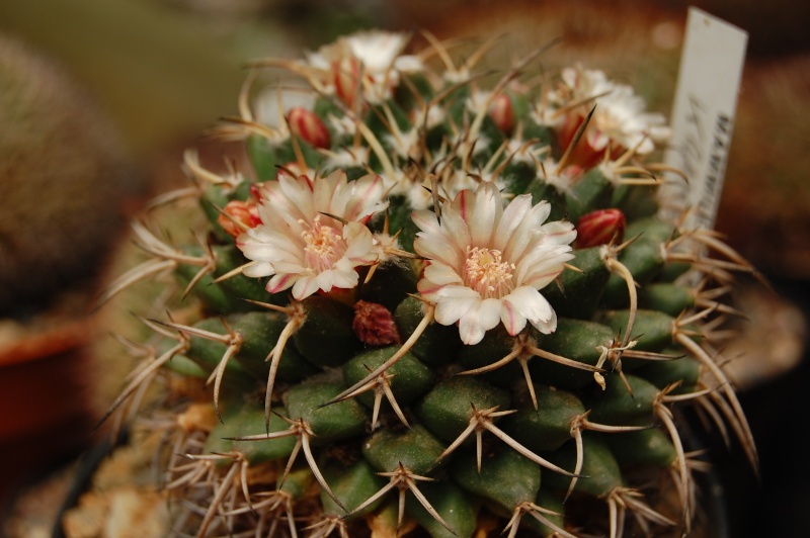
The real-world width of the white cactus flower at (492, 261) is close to 3 cm.
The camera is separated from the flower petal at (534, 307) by 19 cm.
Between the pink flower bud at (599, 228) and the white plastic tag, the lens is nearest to the pink flower bud.
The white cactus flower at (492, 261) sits 20 cm from the camera.
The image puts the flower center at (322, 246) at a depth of 21 cm.
